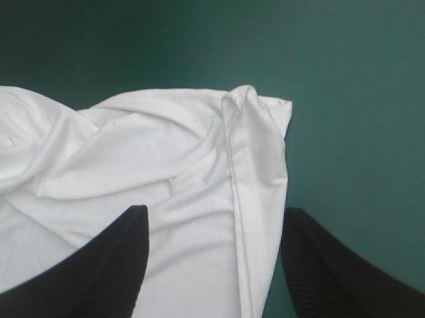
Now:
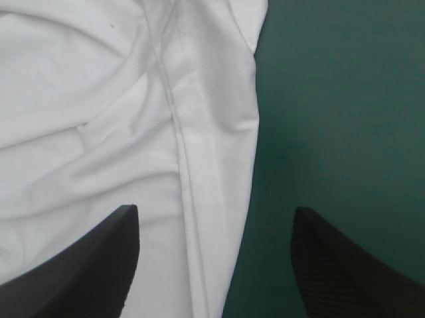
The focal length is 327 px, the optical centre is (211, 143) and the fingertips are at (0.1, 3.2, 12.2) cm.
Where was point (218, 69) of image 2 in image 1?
[262, 146]
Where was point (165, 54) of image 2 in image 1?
[231, 136]
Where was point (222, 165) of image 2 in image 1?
[263, 207]
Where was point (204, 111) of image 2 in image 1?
[251, 172]
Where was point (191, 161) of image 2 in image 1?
[242, 203]
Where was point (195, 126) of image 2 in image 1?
[245, 181]
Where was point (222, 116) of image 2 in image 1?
[263, 175]
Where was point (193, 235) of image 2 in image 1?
[242, 254]
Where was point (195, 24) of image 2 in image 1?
[249, 121]
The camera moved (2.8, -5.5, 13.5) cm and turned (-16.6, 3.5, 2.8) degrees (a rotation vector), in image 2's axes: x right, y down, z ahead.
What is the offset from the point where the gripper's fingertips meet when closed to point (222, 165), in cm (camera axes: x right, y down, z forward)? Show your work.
Same point in image 1: (263, 207)
Lens distortion: small
Without the rotation = (263, 207) rotated by (16.6, -3.5, -2.8) degrees = (243, 109)
Shift in y = 109 - 165 = -56 px
Pixels from centre = 109 - 143 = -34 px
Depth = (focal length × move down - pixels from centre × move ahead) / shift = (327 × (-5.5) - (-34) × 13.5) / (-56) = (-1798.5 - (-459)) / (-56) = -1339.5 / (-56) = 23.9 cm
Right of the camera = (x - centre x) × depth / focal length = (222 - 211) × 23.9 / 327 = 0.8 cm
Down from the camera = (y - centre y) × depth / focal length = (165 - 143) × 23.9 / 327 = 1.6 cm
Offset = (right, down, depth) - fingertips = (0.8, 1.6, 23.9) - (0.1, 3.2, 12.2) = (0.7, -1.6, 11.7) cm
Between the fingers? no
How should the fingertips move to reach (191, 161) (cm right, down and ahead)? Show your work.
Same point in image 1: (242, 203)
Lens distortion: small
Without the rotation = (242, 203) rotated by (16.6, -3.5, -2.8) degrees = (222, 106)
Shift in y = 106 - 161 = -55 px
Pixels from centre = 106 - 143 = -37 px
Depth = (focal length × move down - pixels from centre × move ahead) / shift = (327 × (-5.5) - (-37) × 13.5) / (-55) = (-1798.5 - (-499.5)) / (-55) = -1299 / (-55) = 23.6 cm
Right of the camera = (x - centre x) × depth / focal length = (191 - 211) × 23.6 / 327 = -1.4 cm
Down from the camera = (y - centre y) × depth / focal length = (161 - 143) × 23.6 / 327 = 1.3 cm
Offset = (right, down, depth) - fingertips = (-1.4, 1.3, 23.6) - (0.1, 3.2, 12.2) = (-1.5, -1.9, 11.4) cm
Between the fingers? no
